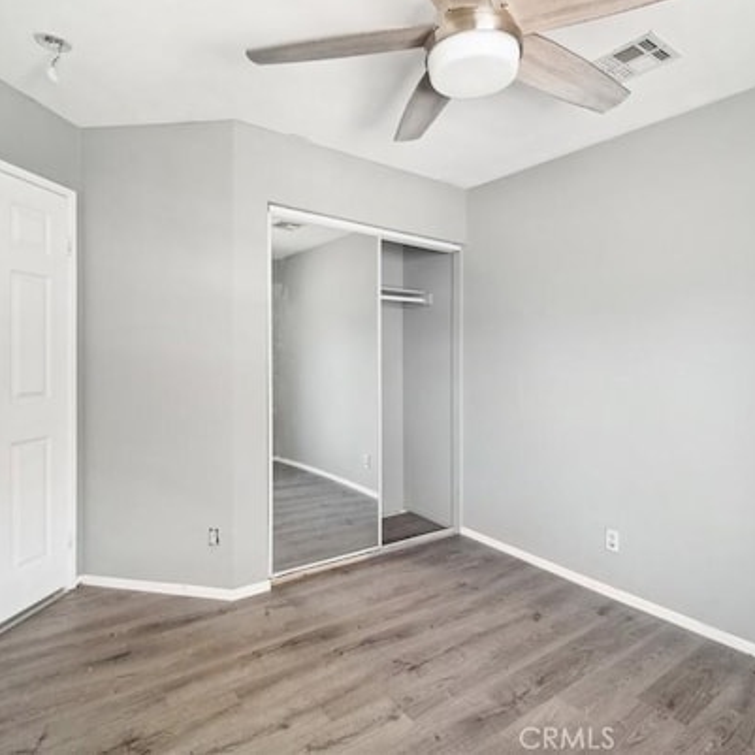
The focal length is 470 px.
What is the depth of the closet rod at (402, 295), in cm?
363.8
